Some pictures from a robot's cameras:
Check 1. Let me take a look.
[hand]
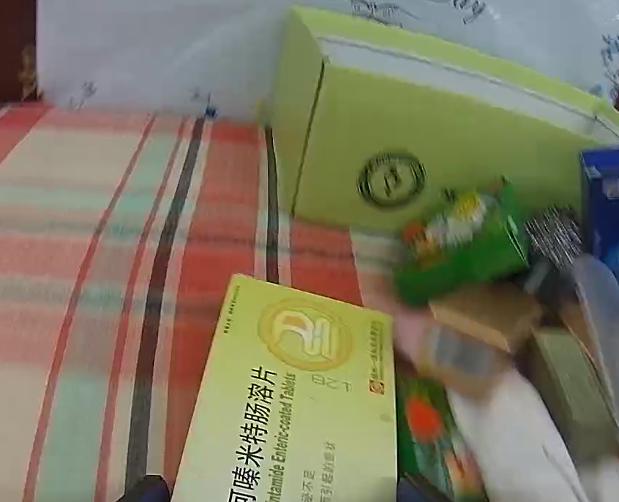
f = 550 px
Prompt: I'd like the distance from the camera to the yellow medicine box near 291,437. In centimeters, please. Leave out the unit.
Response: 13.5

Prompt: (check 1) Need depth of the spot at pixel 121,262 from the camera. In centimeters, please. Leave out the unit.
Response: 23.0

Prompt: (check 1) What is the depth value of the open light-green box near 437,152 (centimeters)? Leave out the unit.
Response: 26.9

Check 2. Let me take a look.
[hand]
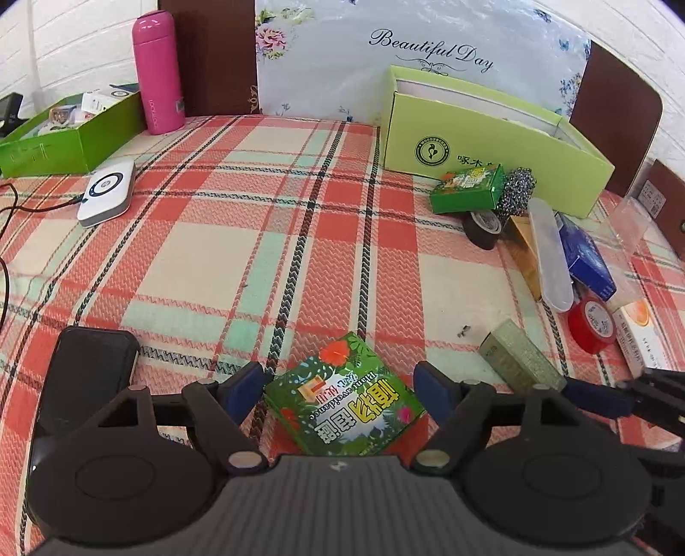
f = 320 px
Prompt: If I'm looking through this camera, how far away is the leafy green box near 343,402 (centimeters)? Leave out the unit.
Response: 13.1

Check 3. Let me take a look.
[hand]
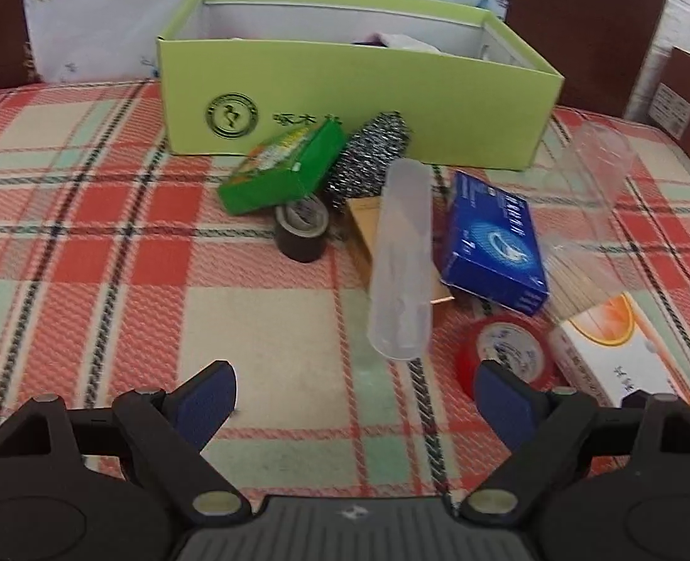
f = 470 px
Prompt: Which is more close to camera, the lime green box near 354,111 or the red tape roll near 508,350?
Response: red tape roll

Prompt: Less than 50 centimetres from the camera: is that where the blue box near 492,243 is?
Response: yes

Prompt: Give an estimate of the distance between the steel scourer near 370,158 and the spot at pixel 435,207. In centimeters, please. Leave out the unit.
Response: 5.9

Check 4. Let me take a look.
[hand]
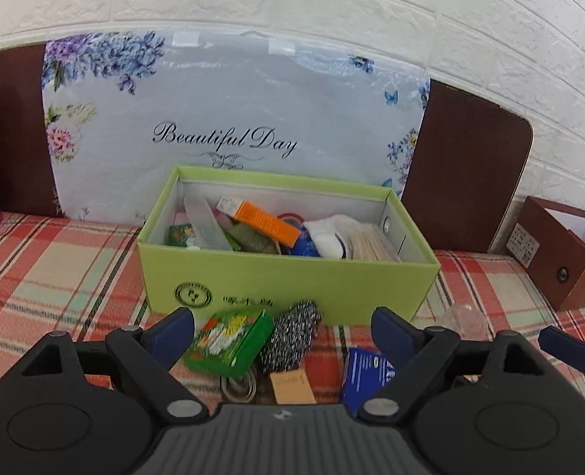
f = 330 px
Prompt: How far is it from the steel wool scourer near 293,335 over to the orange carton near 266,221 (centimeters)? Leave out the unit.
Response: 10.8

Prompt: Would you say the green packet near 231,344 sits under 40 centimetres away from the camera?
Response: yes

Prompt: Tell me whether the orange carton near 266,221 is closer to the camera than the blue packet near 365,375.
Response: no

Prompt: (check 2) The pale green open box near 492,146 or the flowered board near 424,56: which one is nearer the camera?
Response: pale green open box

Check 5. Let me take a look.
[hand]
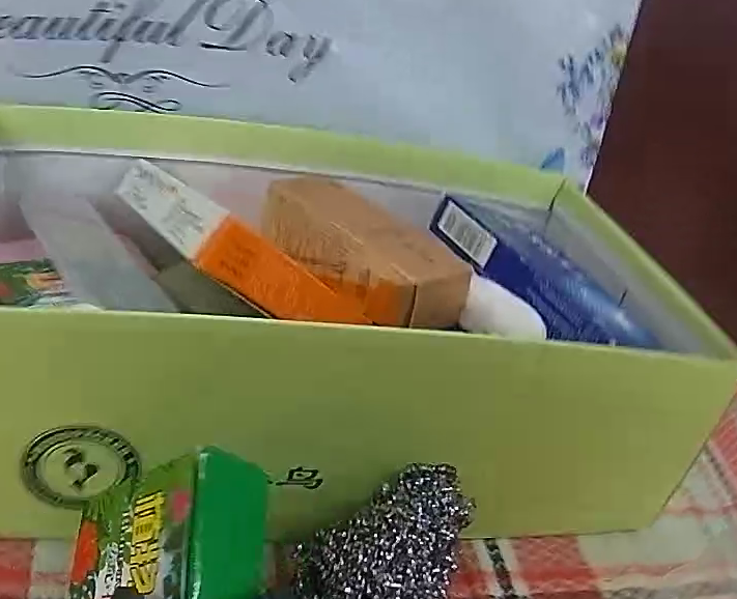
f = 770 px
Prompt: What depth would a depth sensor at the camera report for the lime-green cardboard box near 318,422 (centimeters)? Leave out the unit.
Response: 21.4

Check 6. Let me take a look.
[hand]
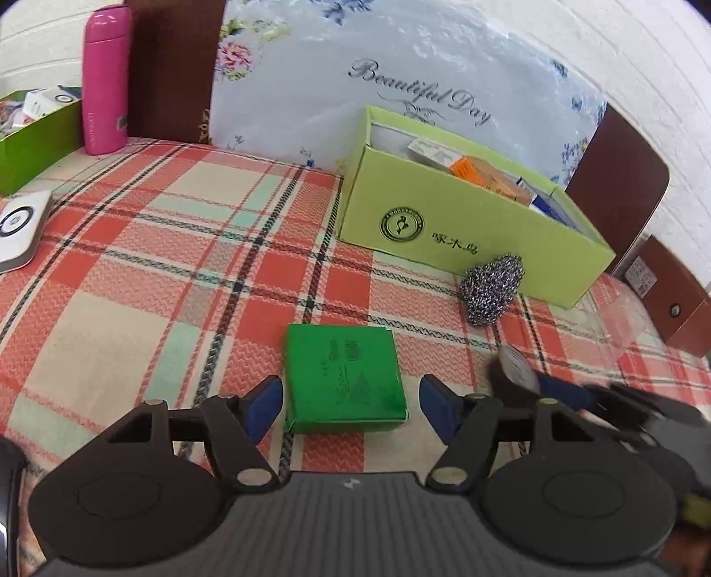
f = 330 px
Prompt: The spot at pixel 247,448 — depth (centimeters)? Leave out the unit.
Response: 7.3

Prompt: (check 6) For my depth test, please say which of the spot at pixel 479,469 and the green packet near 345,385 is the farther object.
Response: green packet near 345,385

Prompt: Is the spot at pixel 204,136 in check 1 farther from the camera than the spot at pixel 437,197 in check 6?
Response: yes

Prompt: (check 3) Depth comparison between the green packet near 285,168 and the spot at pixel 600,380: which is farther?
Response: green packet near 285,168

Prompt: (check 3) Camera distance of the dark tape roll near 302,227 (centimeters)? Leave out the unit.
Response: 25.1

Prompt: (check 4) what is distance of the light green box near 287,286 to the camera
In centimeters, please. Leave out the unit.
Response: 28.8

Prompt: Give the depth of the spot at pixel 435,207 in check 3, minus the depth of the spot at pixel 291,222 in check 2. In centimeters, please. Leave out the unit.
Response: 4.9

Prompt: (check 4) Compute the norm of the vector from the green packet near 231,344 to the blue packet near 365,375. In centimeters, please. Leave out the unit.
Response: 11.9

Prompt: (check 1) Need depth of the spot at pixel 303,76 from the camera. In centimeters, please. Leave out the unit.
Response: 28.8

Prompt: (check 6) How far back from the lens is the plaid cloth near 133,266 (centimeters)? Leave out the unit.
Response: 19.6

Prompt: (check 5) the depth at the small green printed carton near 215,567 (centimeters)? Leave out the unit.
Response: 14.0

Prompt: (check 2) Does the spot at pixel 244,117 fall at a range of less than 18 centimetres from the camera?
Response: no

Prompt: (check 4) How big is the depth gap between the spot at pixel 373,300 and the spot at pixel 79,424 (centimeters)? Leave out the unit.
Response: 26.3

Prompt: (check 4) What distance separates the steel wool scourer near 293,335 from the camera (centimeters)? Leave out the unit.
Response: 27.3

